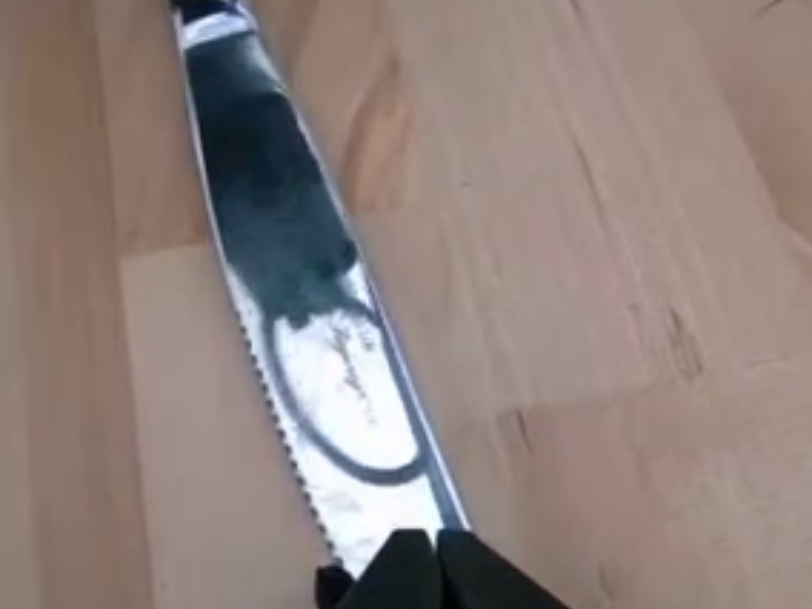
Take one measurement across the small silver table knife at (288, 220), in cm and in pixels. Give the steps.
Real span ≈ 1.9 cm
Endpoints: (218, 247), (336, 202)
Span in the image = sqrt((336 - 218)^2 + (247 - 202)^2) = 126 px
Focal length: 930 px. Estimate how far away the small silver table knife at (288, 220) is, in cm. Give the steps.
Depth = focal length * real span / span in the image = 930 * 1.9 / 126 = 14.0 cm
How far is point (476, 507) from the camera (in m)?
0.125
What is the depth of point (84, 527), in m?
0.127
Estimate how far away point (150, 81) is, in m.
0.156
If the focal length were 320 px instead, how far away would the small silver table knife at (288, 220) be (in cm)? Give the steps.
Depth = focal length * real span / span in the image = 320 * 1.9 / 126 = 4.8 cm
